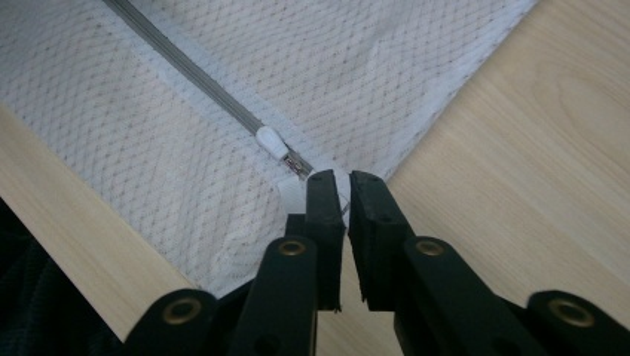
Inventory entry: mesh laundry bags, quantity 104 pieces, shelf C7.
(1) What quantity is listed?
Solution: The listed quantity is 104 pieces.
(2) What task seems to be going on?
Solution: Working a mesh bag's zipper
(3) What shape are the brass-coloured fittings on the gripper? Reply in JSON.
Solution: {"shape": "round"}
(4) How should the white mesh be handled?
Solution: Gently, without snagging it
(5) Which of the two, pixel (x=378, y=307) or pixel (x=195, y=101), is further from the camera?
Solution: Pixel (x=195, y=101) is deeper.
